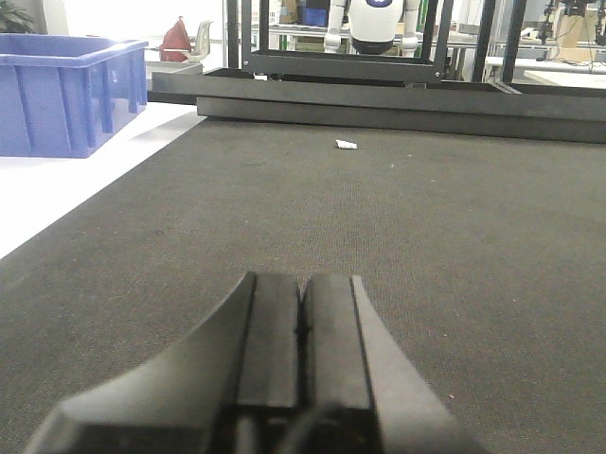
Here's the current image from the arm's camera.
Query: Which sits closer to the camera, the spot at pixel 237,168 or the spot at pixel 426,203, in this frame?
Result: The spot at pixel 426,203.
Query: Any blue bin in view? Return a boolean.
Result: True
Query: Report the depth value at the spot at pixel 120,139.
Result: Roughly 88.3 centimetres.
